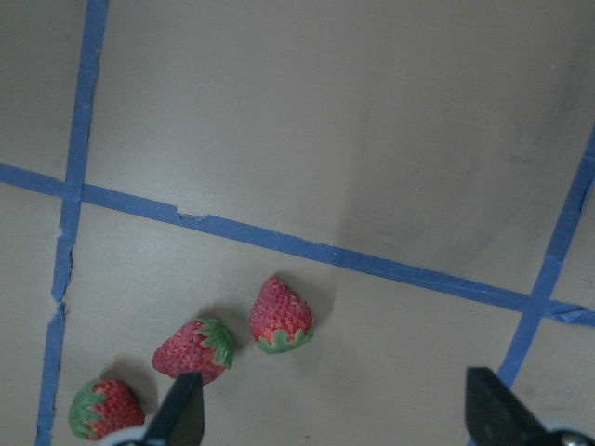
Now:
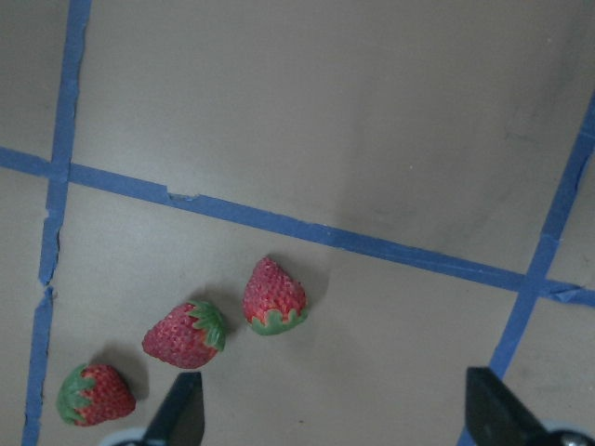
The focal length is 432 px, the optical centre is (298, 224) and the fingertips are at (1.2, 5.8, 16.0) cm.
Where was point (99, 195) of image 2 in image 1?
[111, 215]
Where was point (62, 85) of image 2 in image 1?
[76, 109]
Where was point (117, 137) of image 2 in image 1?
[129, 158]
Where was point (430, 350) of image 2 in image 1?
[435, 369]
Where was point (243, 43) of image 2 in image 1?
[252, 68]
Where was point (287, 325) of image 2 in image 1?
[293, 345]
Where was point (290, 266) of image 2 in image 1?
[297, 285]
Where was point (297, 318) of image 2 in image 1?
[303, 338]
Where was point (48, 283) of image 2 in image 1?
[61, 299]
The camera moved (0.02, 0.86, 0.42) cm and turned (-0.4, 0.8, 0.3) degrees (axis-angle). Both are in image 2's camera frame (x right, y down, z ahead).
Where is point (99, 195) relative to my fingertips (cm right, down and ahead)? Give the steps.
In image 1: (111, 215)
Lens distortion: small
Corrected for the turn = (111, 215) rotated by (0.4, -0.8, -0.3) degrees = (104, 213)
Disparity in y = 213 − 195 = 18 px
Pixels from centre = 213 − 224 = -11 px
Depth = (focal length × move down − pixels from centre × move ahead) ÷ disparity = (432 × 0.86 − (-11) × 0.42) ÷ 18 = (371.52 − (-4.62)) ÷ 18 = 376.14 ÷ 18 = 20.9 cm
Right of the camera = (x − centre x) × depth ÷ focal length = (99 − 298) × 20.9 ÷ 432 = -9.6 cm
Down from the camera = (y − centre y) × depth ÷ focal length = (195 − 224) × 20.9 ÷ 432 = -1.4 cm
From the fingertips = (right, down, depth) − fingertips = (-9.6, -1.4, 20.9) − (1.2, 5.8, 16.0) = (-10.8, -7.2, 4.9) cm
Would closing now pinch that exact spot? no
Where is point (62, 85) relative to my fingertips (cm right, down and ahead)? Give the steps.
In image 1: (76, 109)
Lens distortion: small
Corrected for the turn = (76, 109) rotated by (0.4, -0.8, -0.3) degrees = (67, 106)
Disparity in y = 106 − 85 = 21 px
Pixels from centre = 106 − 224 = -118 px
Depth = (focal length × move down − pixels from centre × move ahead) ÷ disparity = (432 × 0.86 − (-118) × 0.42) ÷ 21 = (371.52 − (-49.56)) ÷ 21 = 421.08 ÷ 21 = 20.1 cm
Right of the camera = (x − centre x) × depth ÷ focal length = (62 − 298) × 20.1 ÷ 432 = -11.0 cm
Down from the camera = (y − centre y) × depth ÷ focal length = (85 − 224) × 20.1 ÷ 432 = -6.5 cm
From the fingertips = (right, down, depth) − fingertips = (-11.0, -6.5, 20.1) − (1.2, 5.8, 16.0) = (-12.2, -12.3, 4.1) cm
Would closing now pinch that exact spot? no
